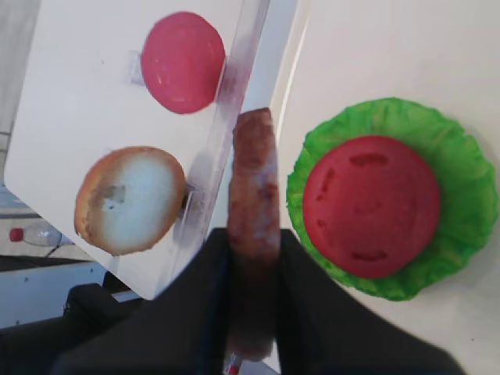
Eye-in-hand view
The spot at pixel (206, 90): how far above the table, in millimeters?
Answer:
26 mm
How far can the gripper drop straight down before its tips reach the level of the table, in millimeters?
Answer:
151 mm
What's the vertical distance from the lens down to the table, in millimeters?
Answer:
249 mm
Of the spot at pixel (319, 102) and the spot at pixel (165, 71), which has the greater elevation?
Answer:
The spot at pixel (165, 71)
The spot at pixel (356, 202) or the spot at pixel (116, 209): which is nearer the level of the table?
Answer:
The spot at pixel (356, 202)
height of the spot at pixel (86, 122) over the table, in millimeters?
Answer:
0 mm
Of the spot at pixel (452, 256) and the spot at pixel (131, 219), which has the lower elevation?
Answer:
The spot at pixel (452, 256)
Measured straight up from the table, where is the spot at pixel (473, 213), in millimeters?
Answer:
22 mm
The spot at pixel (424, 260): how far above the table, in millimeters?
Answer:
25 mm
